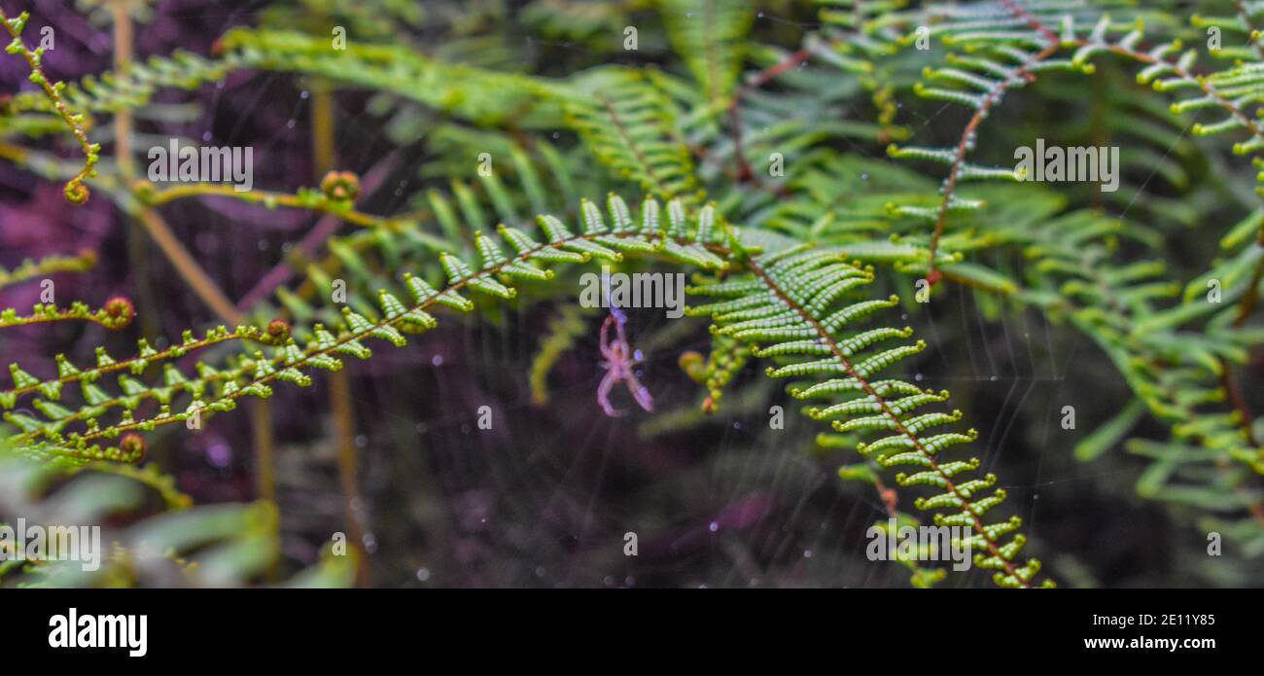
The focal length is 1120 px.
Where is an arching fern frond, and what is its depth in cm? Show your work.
Location: (854, 391)
Edges: (750, 259), (1048, 583)
Size in pixels = sqrt((1048 - 750)**2 + (583 - 259)**2) = 440 px
Physical size ~ 7.5 cm
Distance = focal length * physical size / size in pixels = 1120 * 7.5 / 440 = 19.1 cm
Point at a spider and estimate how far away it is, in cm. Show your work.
Location: (619, 367)
Edges: (612, 312), (622, 413)
Size in pixels = sqrt((622 - 612)**2 + (413 - 312)**2) = 101 px
Physical size ~ 2.4 cm
Distance = focal length * physical size / size in pixels = 1120 * 2.4 / 101 = 26.6 cm
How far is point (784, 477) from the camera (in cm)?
28.9
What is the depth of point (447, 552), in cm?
33.0
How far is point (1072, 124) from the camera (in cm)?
29.7
